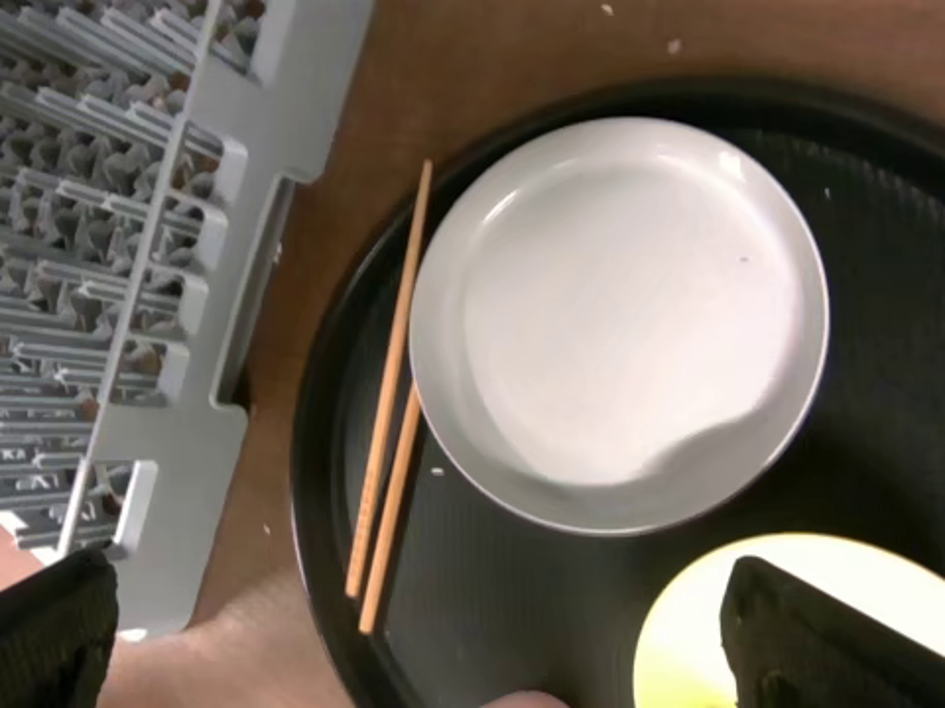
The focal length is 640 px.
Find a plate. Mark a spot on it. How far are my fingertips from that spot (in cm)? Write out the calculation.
Where the fingertips would meet: pixel (414, 586), depth: about 9.5 cm
Plate: pixel (621, 341), depth: about 29.8 cm
Forward = object depth - fingertip depth = 29.8 - 9.5 = 20.3 cm
Right of the fingertips: about 9.6 cm
Down from the fingertips: about -4.0 cm
Total distance = sqrt(forward^2 + right^2 + down^2) = sqrt(20.3^2 + 9.6^2 + (-4.0)^2) = 22.8 cm
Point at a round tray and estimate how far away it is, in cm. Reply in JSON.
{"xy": [908, 472], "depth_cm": 23.8}
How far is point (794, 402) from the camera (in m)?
0.245
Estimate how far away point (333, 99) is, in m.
0.400
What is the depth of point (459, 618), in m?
0.326
